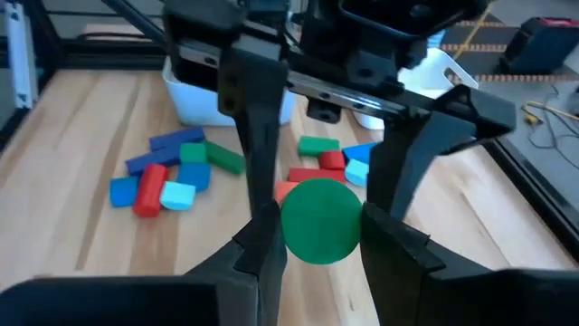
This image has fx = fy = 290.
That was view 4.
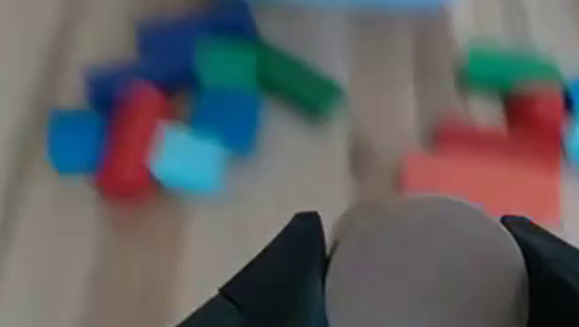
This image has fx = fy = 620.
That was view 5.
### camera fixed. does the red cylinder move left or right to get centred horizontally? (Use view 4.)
right

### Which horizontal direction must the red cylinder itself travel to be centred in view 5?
right

